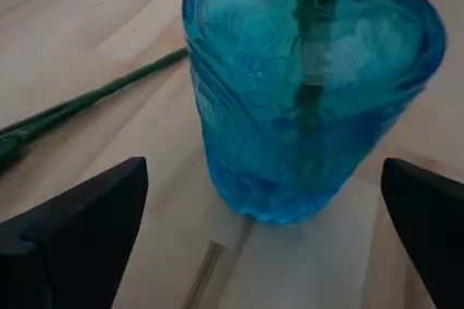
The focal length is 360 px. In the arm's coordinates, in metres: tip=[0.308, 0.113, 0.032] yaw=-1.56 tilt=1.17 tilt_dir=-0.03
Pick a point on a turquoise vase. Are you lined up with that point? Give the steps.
Turquoise vase: pixel (312, 79)
Going straight down, the gripper lands at: (271, 176)
Offset right in the picture ≈ 0.003 m
Offset up in the picture ≈ -0.004 m
Picture right, in the arm's axes = (cos(yaw), sin(yaw)) = (cos(-1.56), sin(-1.56)) = (0.011, -1.000)
Picture up, in the arm's axes = (-sin(yaw), cos(yaw)) = (1.000, 0.011)
Move = offset right × picture right + offset up × picture up = 0.003 × (0.011, -1.000) + (-0.004) × (1.000, 0.011) = (-0.004, -0.003) m
Target = tip + move = (0.308, 0.113) + (-0.004, -0.003) = (0.304, 0.110) m
Length of the move = √((-0.004)² + (-0.003)²) = 0.005 m
Lined up (within 0.02 m)? 0.005 < 0.02, so yes
